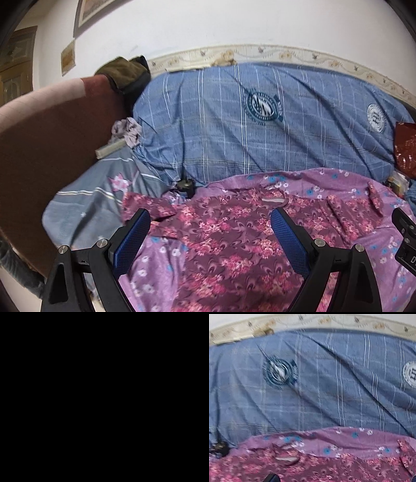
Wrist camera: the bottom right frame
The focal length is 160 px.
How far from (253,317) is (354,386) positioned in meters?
0.710

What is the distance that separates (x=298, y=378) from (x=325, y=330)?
0.952ft

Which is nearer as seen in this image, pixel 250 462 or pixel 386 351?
pixel 250 462

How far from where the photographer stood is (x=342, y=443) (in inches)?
20.34

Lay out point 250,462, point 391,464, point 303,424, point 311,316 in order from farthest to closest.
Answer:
point 311,316, point 303,424, point 250,462, point 391,464

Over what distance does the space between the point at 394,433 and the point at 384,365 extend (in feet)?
0.903

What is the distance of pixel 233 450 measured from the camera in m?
0.562

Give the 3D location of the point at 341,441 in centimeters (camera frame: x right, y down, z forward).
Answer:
(10.1, 15.2, 52.2)

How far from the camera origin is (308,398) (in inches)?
22.26

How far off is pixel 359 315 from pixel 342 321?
10.7 cm

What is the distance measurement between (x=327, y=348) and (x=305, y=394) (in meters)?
0.192

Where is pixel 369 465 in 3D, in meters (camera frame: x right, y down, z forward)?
(0.171, 0.206, 0.422)

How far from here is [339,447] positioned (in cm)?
51.0

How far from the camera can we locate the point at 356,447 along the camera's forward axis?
0.500 m

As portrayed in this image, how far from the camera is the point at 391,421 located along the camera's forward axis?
53.6 centimetres

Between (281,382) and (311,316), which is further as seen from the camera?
(311,316)

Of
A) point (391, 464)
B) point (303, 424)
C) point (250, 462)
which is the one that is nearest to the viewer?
point (391, 464)

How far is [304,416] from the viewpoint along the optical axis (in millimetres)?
568

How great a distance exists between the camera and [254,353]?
59.7cm

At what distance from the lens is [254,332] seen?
684 millimetres

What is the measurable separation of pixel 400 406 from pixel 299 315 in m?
0.692

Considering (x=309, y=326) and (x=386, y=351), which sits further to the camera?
(x=309, y=326)

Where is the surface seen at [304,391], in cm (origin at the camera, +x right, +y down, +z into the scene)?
(-2.9, -2.2, 56.9)
